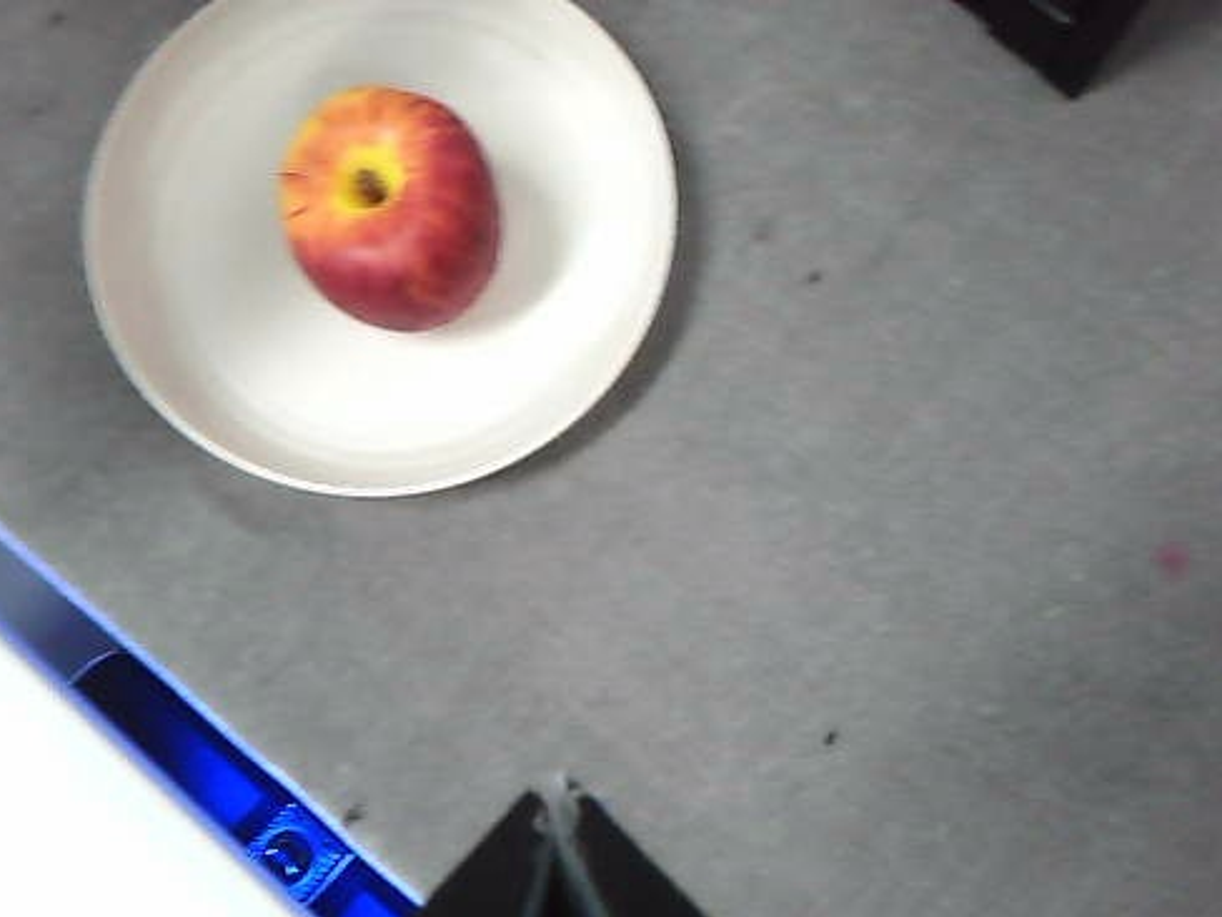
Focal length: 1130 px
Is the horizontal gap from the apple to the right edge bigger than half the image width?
yes

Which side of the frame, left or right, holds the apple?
left

